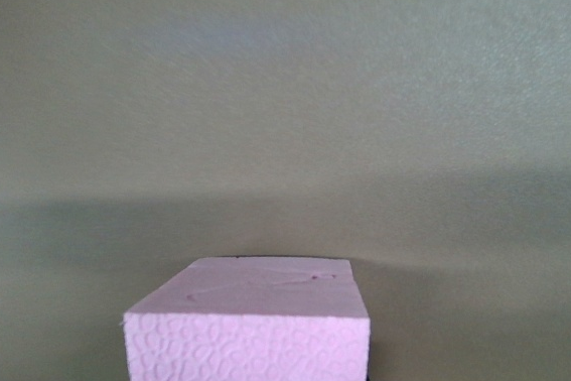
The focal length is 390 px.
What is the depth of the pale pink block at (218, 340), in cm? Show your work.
Actual size ≈ 6.1 cm
Endpoints: (125, 337), (368, 345)
Apparent size = √((368 − 125)² + (345 − 337)²) = 243 px
Distance = focal length × actual size / apparent size = 390 × 6.1 / 243 = 9.8 cm
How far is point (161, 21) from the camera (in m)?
0.152
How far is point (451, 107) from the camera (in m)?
0.149
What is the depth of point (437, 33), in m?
0.145
